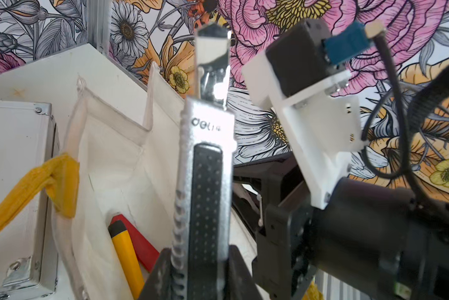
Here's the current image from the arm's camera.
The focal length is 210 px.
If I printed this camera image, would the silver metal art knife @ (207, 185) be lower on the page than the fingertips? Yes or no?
No

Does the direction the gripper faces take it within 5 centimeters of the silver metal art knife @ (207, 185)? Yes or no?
Yes

